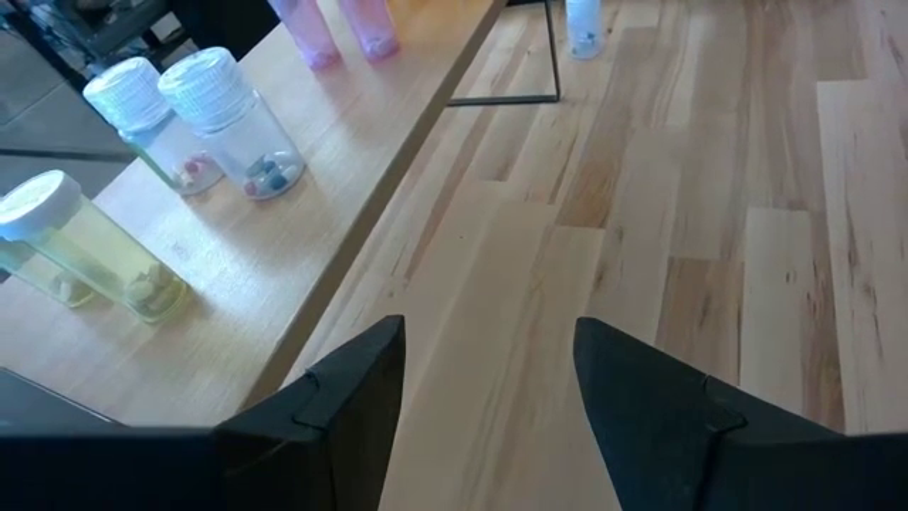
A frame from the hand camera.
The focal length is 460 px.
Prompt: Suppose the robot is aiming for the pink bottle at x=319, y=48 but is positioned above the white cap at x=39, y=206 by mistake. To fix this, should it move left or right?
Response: right

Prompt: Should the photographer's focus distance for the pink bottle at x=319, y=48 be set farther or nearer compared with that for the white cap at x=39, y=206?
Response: farther

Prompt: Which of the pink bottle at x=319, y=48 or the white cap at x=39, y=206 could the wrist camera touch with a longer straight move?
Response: the pink bottle

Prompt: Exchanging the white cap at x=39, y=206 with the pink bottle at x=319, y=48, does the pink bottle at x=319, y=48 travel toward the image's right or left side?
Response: left

